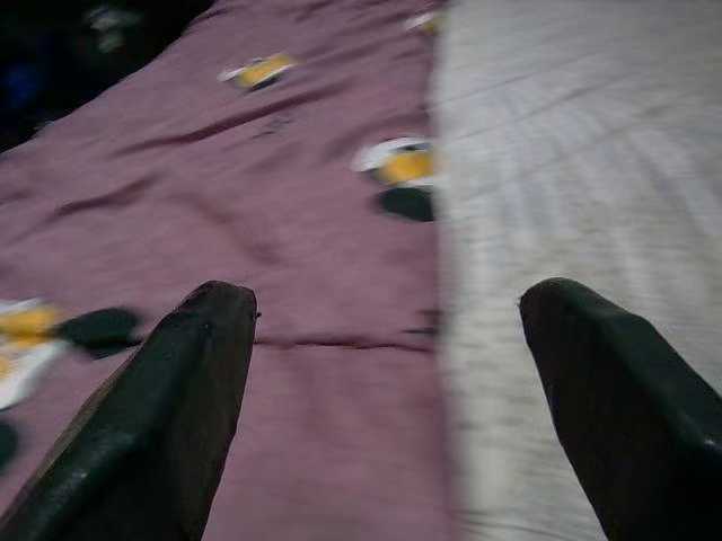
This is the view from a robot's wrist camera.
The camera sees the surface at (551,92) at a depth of 54.2cm.
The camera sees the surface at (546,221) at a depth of 34.1cm.
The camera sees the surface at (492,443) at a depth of 20.7cm.
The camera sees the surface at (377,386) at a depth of 19.9cm.
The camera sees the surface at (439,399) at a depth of 19.4cm.
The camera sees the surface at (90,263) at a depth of 27.4cm.
